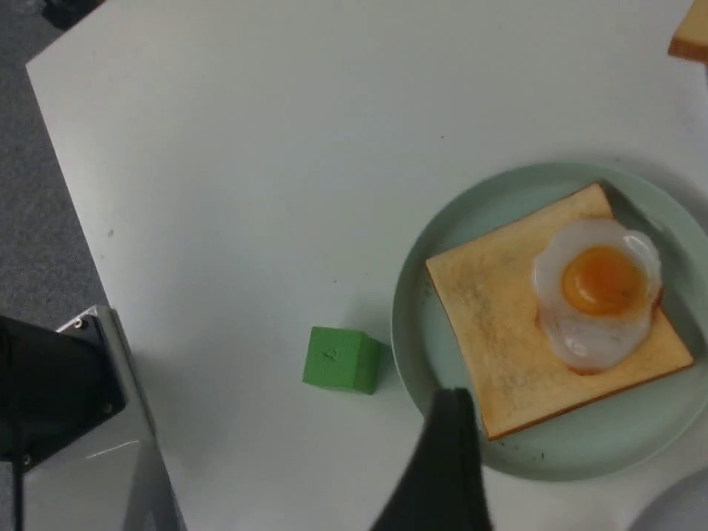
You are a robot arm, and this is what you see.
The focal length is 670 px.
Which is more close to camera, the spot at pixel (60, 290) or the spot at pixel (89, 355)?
The spot at pixel (89, 355)
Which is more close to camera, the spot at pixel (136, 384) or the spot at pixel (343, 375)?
The spot at pixel (343, 375)
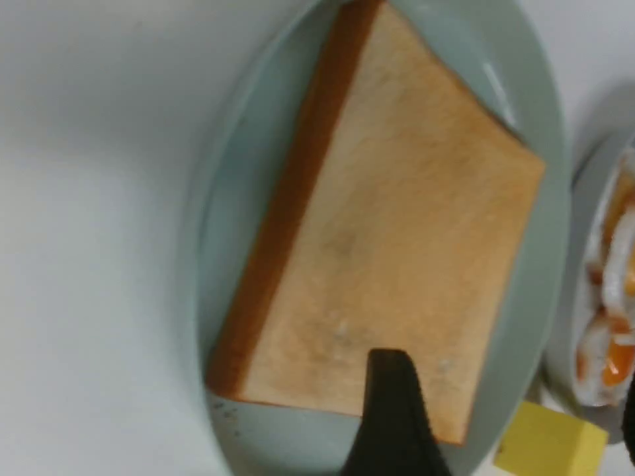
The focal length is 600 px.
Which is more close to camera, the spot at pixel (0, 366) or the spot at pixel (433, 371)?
The spot at pixel (0, 366)
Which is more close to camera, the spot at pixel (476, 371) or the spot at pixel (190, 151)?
The spot at pixel (190, 151)
